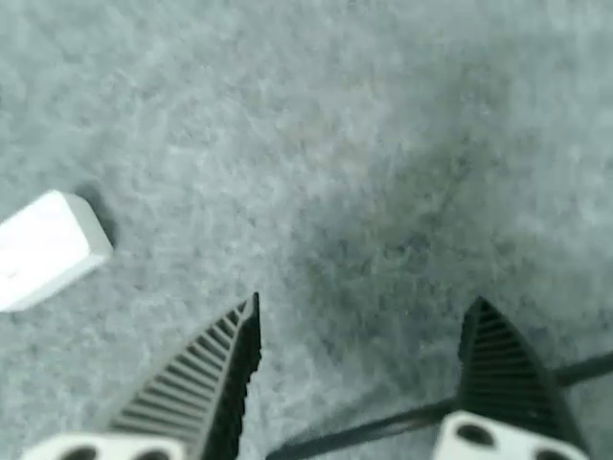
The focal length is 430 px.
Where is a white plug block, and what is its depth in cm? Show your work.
Location: (54, 241)
Edge pixels: (17, 213), (63, 287)
Apparent size = sqrt((63 - 17)^2 + (287 - 213)^2) = 87 px
Real size: about 3.4 cm
Distance = focal length * real size / apparent size = 430 * 3.4 / 87 = 16.8 cm
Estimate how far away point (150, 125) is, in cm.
19.0
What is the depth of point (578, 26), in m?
0.160
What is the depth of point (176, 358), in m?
0.095
